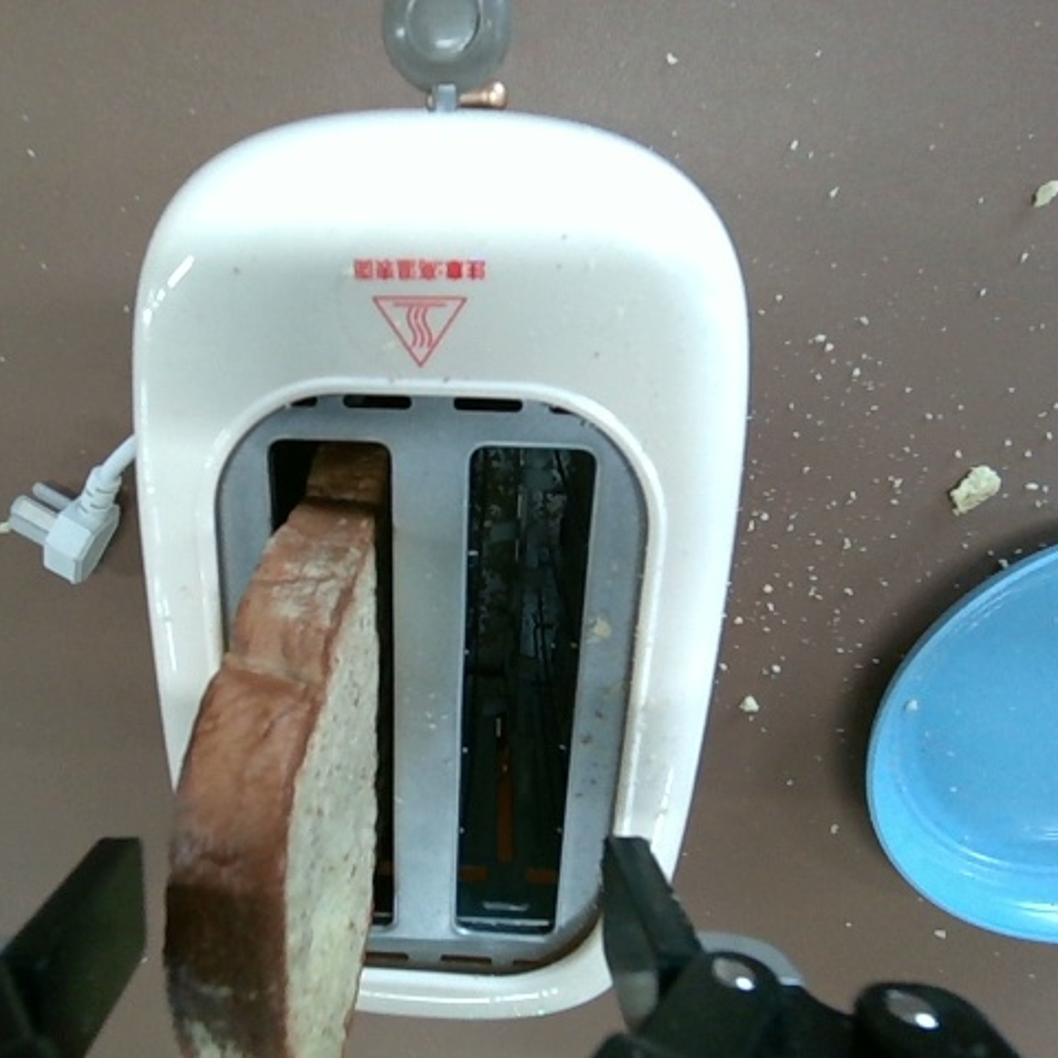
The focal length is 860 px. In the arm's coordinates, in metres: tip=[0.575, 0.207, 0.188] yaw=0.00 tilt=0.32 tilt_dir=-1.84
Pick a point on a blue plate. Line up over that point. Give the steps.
Blue plate: at (1017, 750)
Where the gripper would land: (398, 737)
Offset right in the picture ≈ 0.243 m
Offset up in the picture ≈ -0.107 m
Picture right, in the arm's axes = (cos(yaw), sin(yaw)) = (cos(0.00), sin(0.00)) = (1.000, 0.000)
Picture up, in the arm's axes = (-sin(yaw), cos(yaw)) = (0.000, 1.000)
Move = offset right · picture right + offset up · picture up = 0.243 · (1.000, 0.000) + (-0.107) · (0.000, 1.000) = (0.243, -0.107) m
New position = tip + move = (0.575, 0.207) + (0.243, -0.107) = (0.818, 0.100) m
Distance to move = √(0.243² + (-0.107)²) = 0.266 m
Lined up before moving (within 0.02 m)? 0.266 ≥ 0.02, so no
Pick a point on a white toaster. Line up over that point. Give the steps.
White toaster: at (444, 243)
Where the gripper would land: (398, 737)
Offset right in the picture ≈ 0.012 m
Offset up in the picture ≈ 0.110 m
Picture right, in the arm's axes = (cos(yaw), sin(yaw)) = (cos(0.00), sin(0.00)) = (1.000, 0.000)
Picture up, in the arm's axes = (-sin(yaw), cos(yaw)) = (0.000, 1.000)
Move = offset right · picture right + offset up · picture up = 0.012 · (1.000, 0.000) + 0.110 · (0.000, 1.000) = (0.012, 0.110) m
New position = tip + move = (0.575, 0.207) + (0.012, 0.110) = (0.587, 0.317) m
Distance to move = √(0.012² + 0.110²) = 0.111 m
Lined up before moving (within 0.02 m)? 0.111 ≥ 0.02, so no
